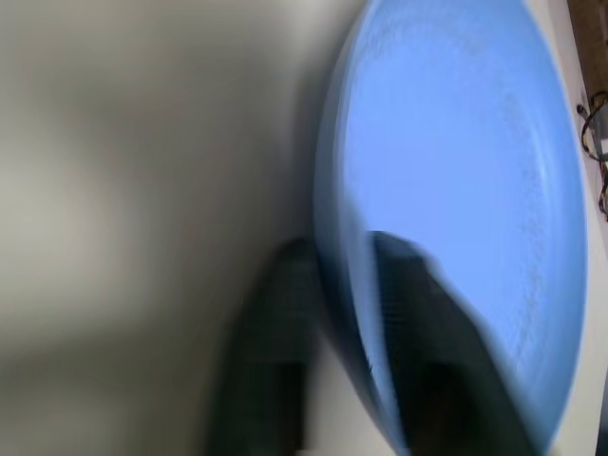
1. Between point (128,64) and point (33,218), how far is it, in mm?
They're about 38 mm apart.
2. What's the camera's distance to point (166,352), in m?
It's 0.082 m away.
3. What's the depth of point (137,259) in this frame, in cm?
I'd estimate 7.9 cm.
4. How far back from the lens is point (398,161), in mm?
Point (398,161) sits about 133 mm away.
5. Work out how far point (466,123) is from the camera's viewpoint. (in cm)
That's 16.6 cm.
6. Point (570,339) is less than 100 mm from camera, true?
no
